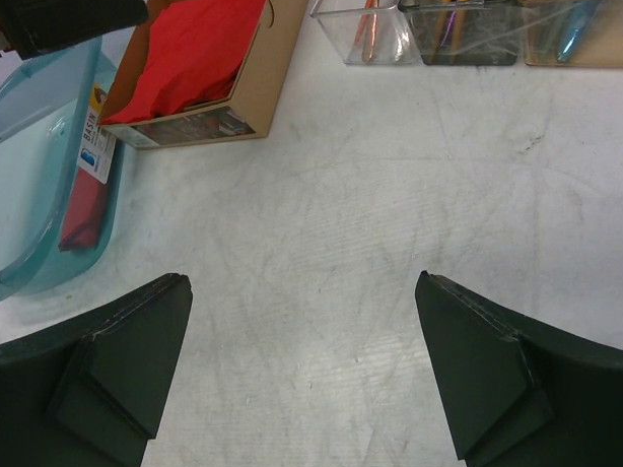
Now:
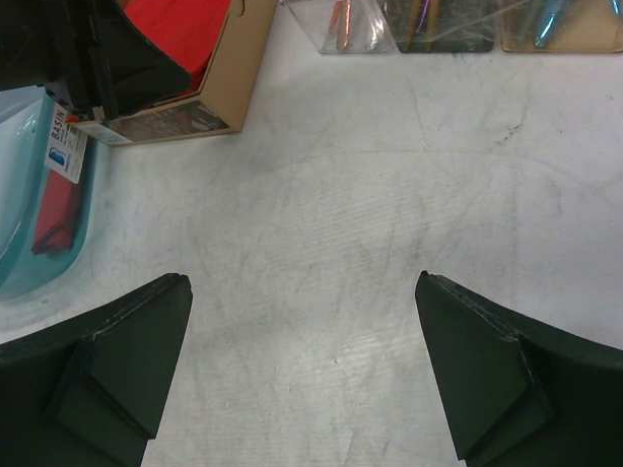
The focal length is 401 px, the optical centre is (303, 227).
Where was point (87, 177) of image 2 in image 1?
[114, 177]
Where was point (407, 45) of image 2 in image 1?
[431, 57]
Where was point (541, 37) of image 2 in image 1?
[564, 51]
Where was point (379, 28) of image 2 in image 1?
[405, 41]
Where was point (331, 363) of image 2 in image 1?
[352, 362]
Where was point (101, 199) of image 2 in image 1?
[127, 199]
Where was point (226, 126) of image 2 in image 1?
[253, 131]
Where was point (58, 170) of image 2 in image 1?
[88, 170]
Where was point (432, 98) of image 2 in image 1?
[456, 109]
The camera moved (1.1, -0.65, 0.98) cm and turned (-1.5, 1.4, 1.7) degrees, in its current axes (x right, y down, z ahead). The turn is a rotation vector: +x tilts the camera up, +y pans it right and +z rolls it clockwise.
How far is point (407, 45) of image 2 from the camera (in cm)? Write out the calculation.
Same point in image 1: (431, 57)
Lens distortion: small
Without the rotation = (431, 57) rotated by (1.5, -1.4, -1.7) degrees = (416, 42)
Parallax in x = 416 − 407 = 9 px, too small to triangulate
Estimated depth ≈ 31.6 cm
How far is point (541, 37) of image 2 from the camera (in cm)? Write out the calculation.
Same point in image 1: (564, 51)
Lens distortion: small
Without the rotation = (564, 51) rotated by (1.5, -1.4, -1.7) degrees = (548, 34)
Parallax in x = 548 − 541 = 7 px, too small to triangulate
Estimated depth ≈ 26.3 cm
